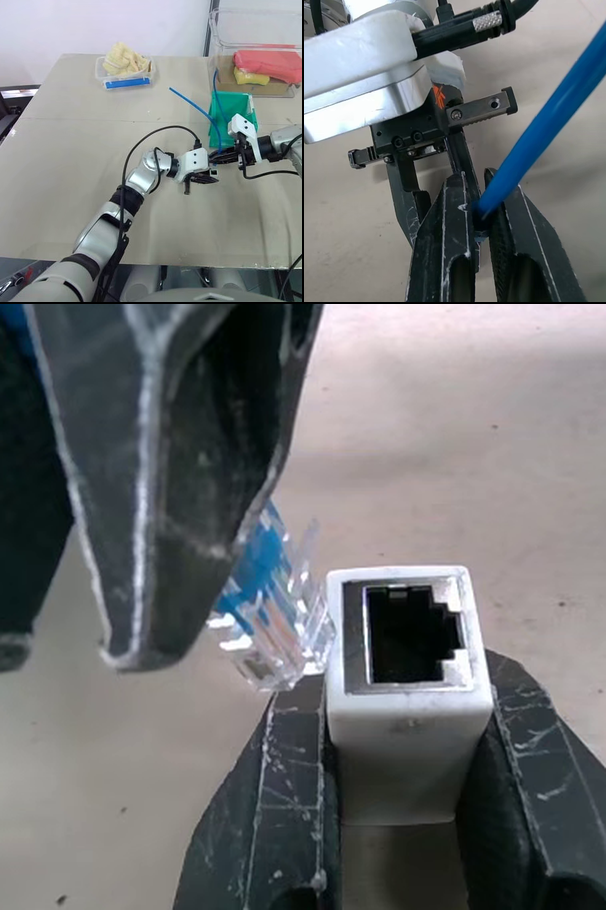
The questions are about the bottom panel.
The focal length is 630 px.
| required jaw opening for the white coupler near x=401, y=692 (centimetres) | 2 |
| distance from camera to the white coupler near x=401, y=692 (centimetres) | 7 |
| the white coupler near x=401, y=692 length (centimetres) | 3 |
